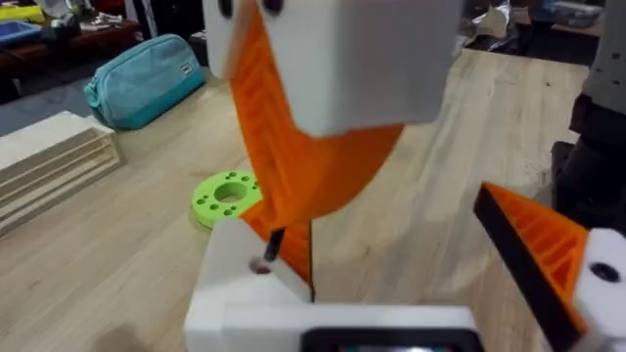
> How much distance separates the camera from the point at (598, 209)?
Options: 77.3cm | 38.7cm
38.7cm
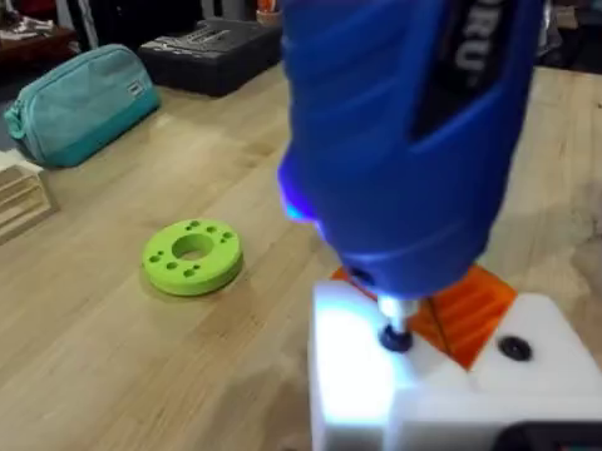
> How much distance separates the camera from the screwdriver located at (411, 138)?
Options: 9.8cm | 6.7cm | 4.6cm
9.8cm
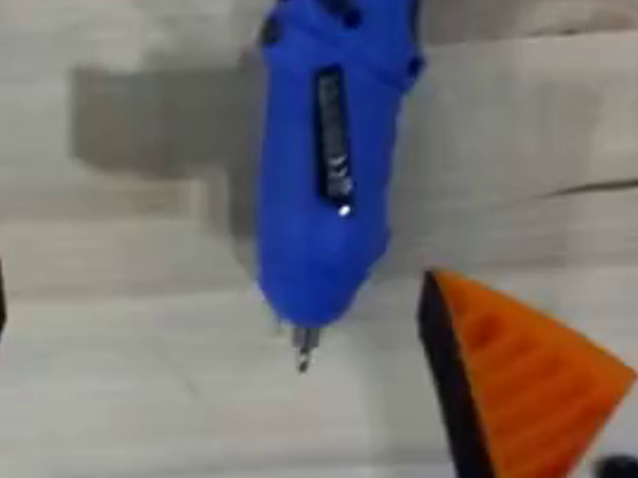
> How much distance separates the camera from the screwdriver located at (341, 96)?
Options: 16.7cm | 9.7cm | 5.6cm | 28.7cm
28.7cm
